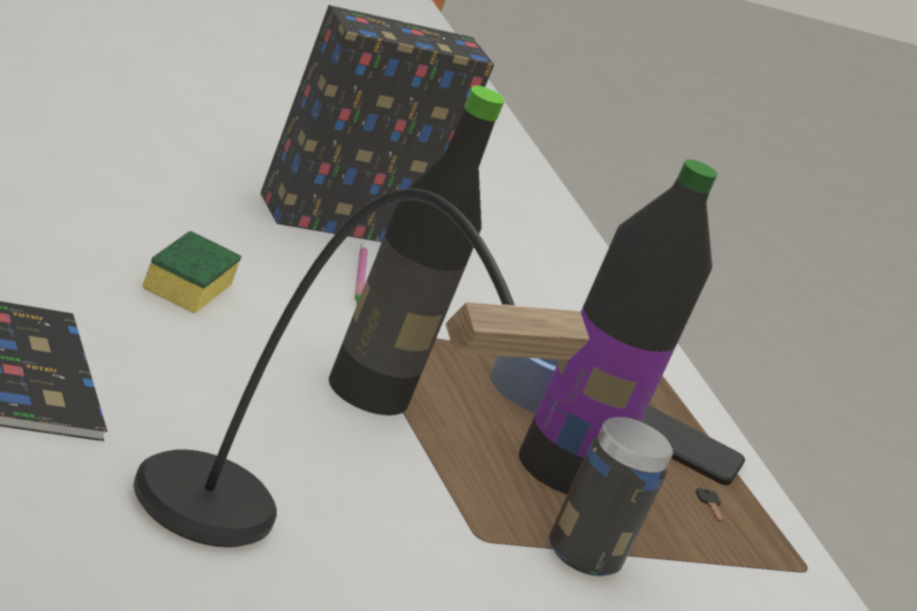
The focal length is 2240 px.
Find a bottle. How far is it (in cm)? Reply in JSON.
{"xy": [626, 326], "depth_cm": 189.8}
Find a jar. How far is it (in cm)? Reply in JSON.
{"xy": [610, 496], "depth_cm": 182.1}
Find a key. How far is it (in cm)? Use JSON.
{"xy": [710, 500], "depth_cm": 204.9}
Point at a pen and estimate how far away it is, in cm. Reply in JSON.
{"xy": [361, 270], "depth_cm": 220.0}
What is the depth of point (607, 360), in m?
1.912
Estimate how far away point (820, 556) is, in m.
2.042
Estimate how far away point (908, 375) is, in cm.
497.7
